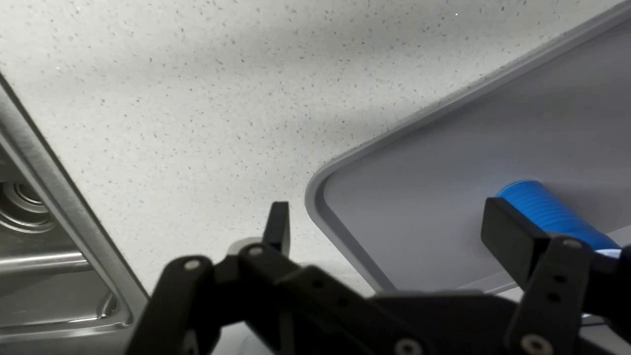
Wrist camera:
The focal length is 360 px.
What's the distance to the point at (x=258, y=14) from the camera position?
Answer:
Roughly 28.6 cm.
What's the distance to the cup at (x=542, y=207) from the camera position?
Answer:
Roughly 34.8 cm.
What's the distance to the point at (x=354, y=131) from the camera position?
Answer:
Roughly 35.0 cm.
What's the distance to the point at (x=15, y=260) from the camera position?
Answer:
Roughly 62.2 cm.
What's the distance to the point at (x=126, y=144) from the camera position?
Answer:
Roughly 35.6 cm.
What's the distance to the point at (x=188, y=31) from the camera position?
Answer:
Roughly 29.3 cm.
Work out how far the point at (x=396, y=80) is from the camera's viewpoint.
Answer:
Roughly 32.0 cm.
